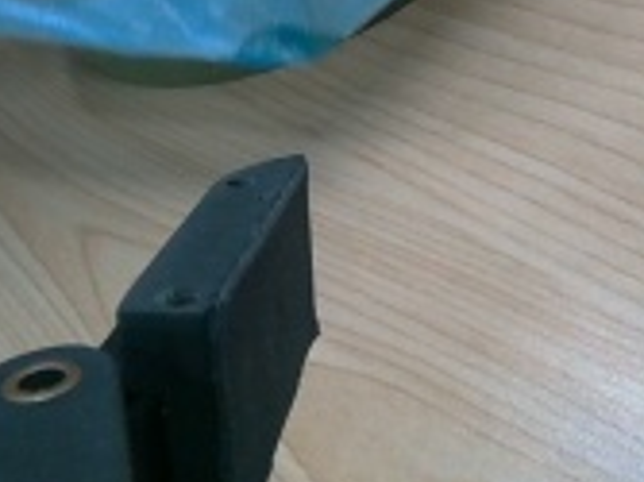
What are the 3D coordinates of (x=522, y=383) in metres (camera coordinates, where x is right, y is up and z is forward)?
(0.038, -0.027, 0.155)

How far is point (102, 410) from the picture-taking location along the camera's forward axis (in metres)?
0.068

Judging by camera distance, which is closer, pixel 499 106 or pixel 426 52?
pixel 499 106

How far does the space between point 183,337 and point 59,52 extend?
0.839ft

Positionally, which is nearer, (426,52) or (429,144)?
(429,144)

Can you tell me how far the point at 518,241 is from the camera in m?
0.176

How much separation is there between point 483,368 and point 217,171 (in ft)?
0.327

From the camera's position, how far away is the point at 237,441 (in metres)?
0.077

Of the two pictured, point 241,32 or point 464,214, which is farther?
point 241,32

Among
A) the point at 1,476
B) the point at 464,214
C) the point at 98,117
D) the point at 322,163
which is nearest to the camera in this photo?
the point at 1,476

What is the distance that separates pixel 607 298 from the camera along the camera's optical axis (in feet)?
0.520

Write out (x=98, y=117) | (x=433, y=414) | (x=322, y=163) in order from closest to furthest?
(x=433, y=414), (x=322, y=163), (x=98, y=117)

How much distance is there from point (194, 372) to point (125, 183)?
0.574 ft

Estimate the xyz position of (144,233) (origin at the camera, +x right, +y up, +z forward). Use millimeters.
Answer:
(-44, 2, 224)

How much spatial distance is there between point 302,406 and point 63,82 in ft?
0.547

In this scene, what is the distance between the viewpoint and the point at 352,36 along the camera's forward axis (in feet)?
0.808

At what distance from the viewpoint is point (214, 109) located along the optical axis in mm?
248

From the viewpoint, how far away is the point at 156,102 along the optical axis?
26.2cm

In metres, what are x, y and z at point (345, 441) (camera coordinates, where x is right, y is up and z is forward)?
(0.005, -0.037, 0.163)

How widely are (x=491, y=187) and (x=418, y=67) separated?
0.053m

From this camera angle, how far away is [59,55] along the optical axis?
11.94 inches

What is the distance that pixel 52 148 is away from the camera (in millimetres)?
266

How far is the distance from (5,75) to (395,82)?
0.499 feet
